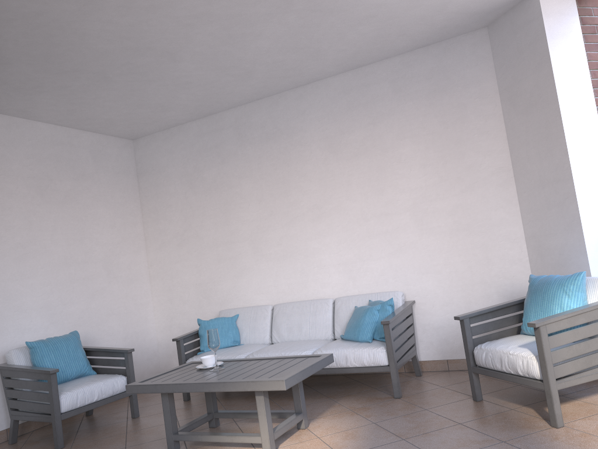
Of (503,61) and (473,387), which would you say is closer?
(473,387)

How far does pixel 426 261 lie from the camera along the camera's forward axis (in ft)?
15.3

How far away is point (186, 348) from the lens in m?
5.04

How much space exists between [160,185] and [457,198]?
3397 mm

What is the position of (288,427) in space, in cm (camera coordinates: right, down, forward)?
(-7, 131, 336)

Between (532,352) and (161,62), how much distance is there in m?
3.45

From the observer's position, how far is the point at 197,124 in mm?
5855

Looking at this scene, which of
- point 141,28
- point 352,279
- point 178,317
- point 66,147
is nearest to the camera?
point 141,28

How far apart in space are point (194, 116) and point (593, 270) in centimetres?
413

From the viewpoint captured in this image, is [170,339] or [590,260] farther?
[170,339]

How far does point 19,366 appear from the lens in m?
4.19

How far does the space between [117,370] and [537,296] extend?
357cm

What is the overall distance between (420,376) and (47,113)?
14.0 feet

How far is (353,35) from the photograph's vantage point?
424 cm

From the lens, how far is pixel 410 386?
427 centimetres

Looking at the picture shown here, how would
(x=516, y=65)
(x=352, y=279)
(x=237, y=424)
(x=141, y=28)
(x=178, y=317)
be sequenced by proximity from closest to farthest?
(x=141, y=28)
(x=237, y=424)
(x=516, y=65)
(x=352, y=279)
(x=178, y=317)

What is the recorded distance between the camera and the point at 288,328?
4.98 meters

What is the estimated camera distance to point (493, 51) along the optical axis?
4.41 metres

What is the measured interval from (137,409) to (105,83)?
9.36 feet

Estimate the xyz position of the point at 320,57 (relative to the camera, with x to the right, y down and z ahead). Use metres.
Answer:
(0.19, -1.48, 4.59)

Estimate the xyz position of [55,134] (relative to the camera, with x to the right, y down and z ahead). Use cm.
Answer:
(-250, -92, 533)

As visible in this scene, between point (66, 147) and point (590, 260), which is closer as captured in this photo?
point (590, 260)

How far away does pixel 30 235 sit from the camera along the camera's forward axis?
16.0 feet
